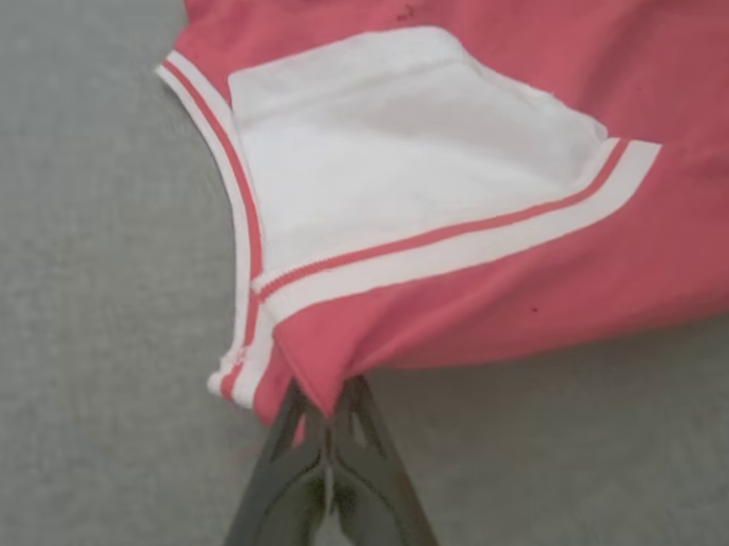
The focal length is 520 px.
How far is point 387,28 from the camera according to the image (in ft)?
0.717

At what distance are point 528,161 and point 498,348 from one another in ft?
0.257

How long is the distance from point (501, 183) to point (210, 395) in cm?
11.5

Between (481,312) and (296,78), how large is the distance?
4.64 inches

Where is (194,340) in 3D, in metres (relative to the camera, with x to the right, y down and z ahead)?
(-0.050, 0.020, 0.148)

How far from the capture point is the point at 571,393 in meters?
0.167

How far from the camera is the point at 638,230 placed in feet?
0.560

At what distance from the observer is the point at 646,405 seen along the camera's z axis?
171mm

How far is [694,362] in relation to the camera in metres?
0.183

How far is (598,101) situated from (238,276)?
0.162 m

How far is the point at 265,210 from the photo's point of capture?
0.168 metres

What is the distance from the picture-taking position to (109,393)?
0.443 feet

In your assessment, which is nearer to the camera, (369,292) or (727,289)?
(369,292)

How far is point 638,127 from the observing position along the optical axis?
0.217m

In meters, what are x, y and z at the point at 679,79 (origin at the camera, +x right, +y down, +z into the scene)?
(0.135, -0.083, 0.239)

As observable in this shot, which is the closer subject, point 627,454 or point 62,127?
point 627,454

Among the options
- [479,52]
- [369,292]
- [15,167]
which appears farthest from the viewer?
[479,52]

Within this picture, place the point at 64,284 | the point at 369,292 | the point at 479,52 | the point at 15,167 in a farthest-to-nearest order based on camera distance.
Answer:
the point at 479,52, the point at 15,167, the point at 64,284, the point at 369,292

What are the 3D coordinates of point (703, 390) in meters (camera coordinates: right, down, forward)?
(0.116, 0.040, 0.179)

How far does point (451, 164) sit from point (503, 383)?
0.075 m

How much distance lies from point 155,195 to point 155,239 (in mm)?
18

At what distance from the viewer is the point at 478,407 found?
0.516 ft

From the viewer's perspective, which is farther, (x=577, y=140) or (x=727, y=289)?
(x=577, y=140)
